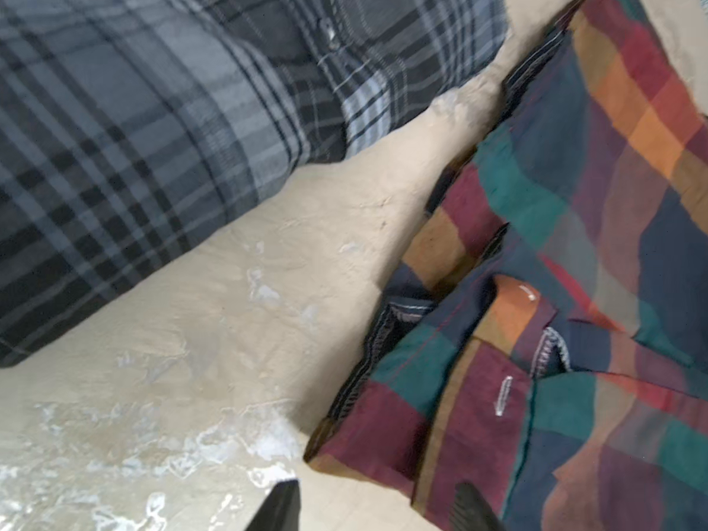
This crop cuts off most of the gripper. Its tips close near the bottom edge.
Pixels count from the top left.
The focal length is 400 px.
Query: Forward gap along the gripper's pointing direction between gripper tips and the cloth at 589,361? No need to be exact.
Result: 13 cm.
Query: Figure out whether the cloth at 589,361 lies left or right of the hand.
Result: Right.
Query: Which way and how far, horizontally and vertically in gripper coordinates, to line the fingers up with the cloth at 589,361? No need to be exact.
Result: Right 13 cm, down 6 cm.
